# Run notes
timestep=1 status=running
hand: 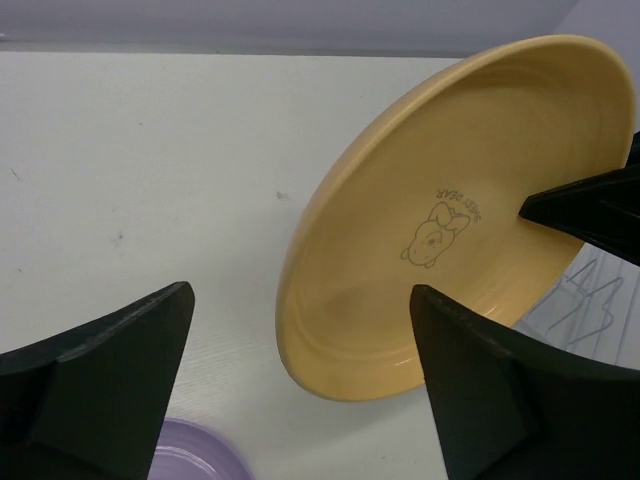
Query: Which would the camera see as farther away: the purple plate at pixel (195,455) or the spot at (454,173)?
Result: The purple plate at pixel (195,455).
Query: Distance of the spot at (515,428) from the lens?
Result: 7.2 centimetres.
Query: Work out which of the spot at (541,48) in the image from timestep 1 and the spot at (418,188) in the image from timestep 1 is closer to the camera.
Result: The spot at (541,48) in the image from timestep 1.
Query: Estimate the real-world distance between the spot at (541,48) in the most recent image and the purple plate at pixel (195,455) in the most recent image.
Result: 37.7 centimetres.
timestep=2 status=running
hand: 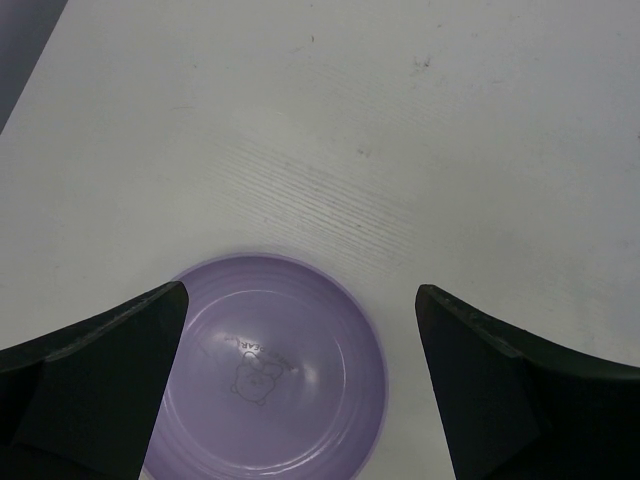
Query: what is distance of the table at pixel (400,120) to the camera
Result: 31.4 centimetres.
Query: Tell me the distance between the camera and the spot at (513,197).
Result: 31.3 centimetres.
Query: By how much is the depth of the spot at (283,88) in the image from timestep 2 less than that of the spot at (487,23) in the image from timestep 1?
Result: 42.7 centimetres.
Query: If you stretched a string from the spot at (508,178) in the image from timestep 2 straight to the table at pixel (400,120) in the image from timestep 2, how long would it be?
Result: 9.9 centimetres.
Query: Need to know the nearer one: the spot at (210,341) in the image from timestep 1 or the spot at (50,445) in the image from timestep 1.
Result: The spot at (50,445) in the image from timestep 1.
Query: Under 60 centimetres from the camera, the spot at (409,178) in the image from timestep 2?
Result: Yep.
